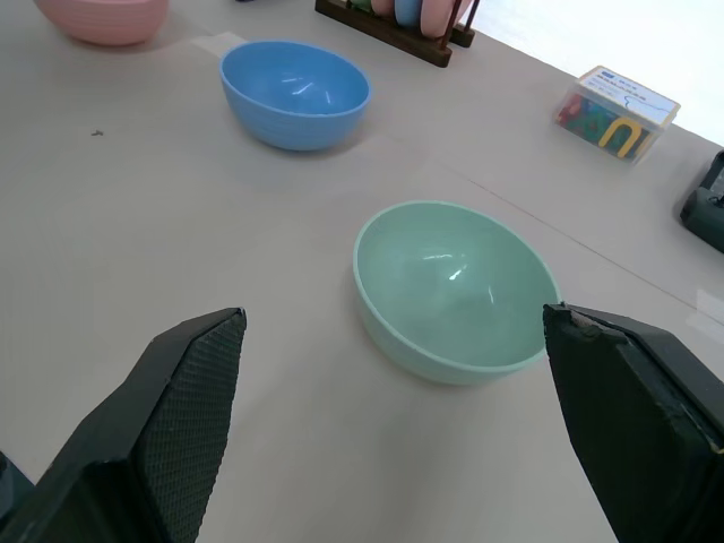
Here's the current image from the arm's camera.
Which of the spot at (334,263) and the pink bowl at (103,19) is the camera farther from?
The pink bowl at (103,19), it's more distant.

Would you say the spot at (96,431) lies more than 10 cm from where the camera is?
No

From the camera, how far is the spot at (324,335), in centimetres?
About 26.9 cm.

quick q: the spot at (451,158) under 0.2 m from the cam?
No

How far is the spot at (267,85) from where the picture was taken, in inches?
I'd say 16.1 in.

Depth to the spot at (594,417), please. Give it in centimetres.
Roughly 7.8 cm from the viewpoint.

